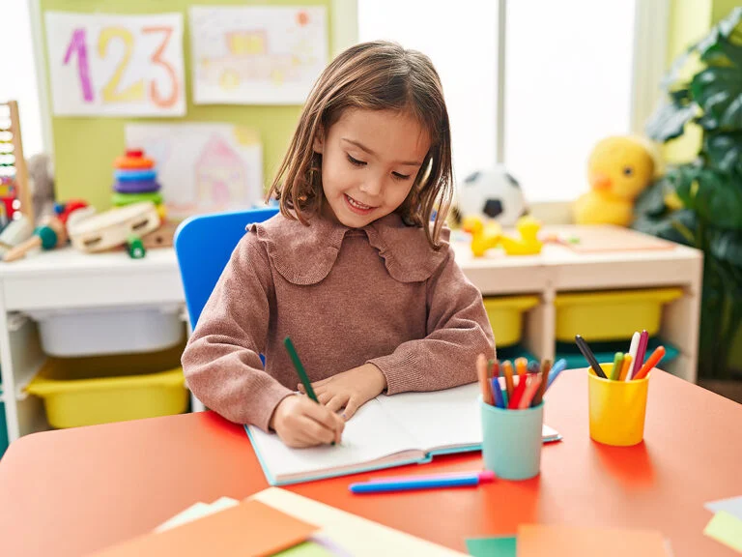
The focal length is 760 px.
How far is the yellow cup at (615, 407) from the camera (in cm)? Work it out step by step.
Edge pixels: (589, 368), (639, 443)
Real span across the line of sight ≈ 9.1 cm
Span in pixels = √((639 - 589)² + (443 - 368)²) = 90 px
Distance = focal length × real span / span in pixels = 760 × 9.1 / 90 = 76.8 cm
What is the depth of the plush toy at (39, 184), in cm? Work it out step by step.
Edge pixels: (37, 153), (45, 214)
Real span across the line of sight ≈ 17.4 cm
Span in pixels = √((45 - 37)² + (214 - 153)²) = 62 px
Distance = focal length × real span / span in pixels = 760 × 17.4 / 62 = 213.3 cm
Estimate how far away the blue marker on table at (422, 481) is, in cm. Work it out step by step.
Edge pixels: (349, 489), (496, 477)
Real span across the line of sight ≈ 13.3 cm
Span in pixels = √((496 - 349)² + (489 - 477)²) = 147 px
Distance = focal length × real span / span in pixels = 760 × 13.3 / 147 = 68.8 cm
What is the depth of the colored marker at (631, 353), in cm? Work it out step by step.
Edge pixels: (637, 331), (626, 380)
Real span across the line of sight ≈ 5.2 cm
Span in pixels = √((637 - 626)² + (380 - 331)²) = 50 px
Distance = focal length × real span / span in pixels = 760 × 5.2 / 50 = 79.0 cm
